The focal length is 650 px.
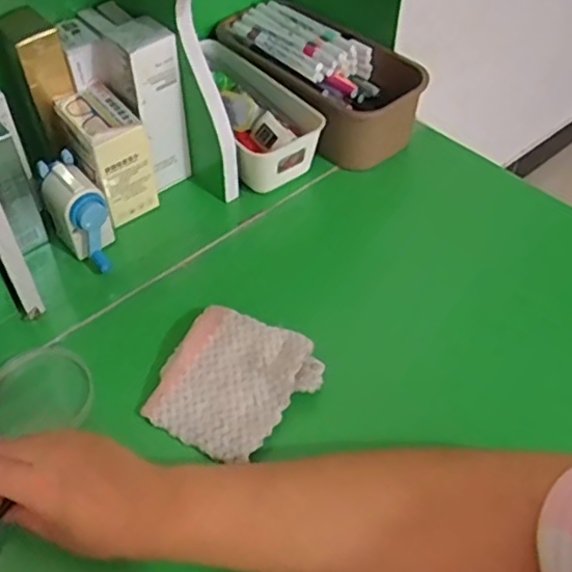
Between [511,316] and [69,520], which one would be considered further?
[511,316]

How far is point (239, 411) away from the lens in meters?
0.493

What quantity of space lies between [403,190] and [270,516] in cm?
37.4

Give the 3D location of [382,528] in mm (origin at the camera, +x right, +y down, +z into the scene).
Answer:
(53, 137, 391)

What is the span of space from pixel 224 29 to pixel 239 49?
45 mm

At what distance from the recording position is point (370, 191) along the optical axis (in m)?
0.676

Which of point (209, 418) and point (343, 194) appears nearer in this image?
point (209, 418)

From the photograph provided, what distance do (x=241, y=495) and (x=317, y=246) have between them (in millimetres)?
378

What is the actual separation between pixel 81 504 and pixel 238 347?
174 mm

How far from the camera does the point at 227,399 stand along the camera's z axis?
19.58 inches

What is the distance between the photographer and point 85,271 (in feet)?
1.948

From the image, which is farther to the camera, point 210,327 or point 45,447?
point 210,327

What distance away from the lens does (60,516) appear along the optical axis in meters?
0.389

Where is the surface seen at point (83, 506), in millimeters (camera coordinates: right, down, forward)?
(-122, 133, 388)

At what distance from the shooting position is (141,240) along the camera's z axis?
2.056 feet

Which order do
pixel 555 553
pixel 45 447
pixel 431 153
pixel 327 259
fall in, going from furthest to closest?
pixel 327 259 > pixel 431 153 > pixel 45 447 > pixel 555 553

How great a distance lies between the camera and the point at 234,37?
0.698 meters

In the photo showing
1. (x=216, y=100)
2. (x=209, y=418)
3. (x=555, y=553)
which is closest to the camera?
(x=555, y=553)

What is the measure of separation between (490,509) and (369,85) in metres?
0.463

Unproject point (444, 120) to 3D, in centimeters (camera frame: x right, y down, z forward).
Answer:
(45.7, -48.4, 195.1)

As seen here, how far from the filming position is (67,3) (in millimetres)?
598

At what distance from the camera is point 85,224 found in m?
0.553

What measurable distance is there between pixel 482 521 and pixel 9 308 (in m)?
0.394
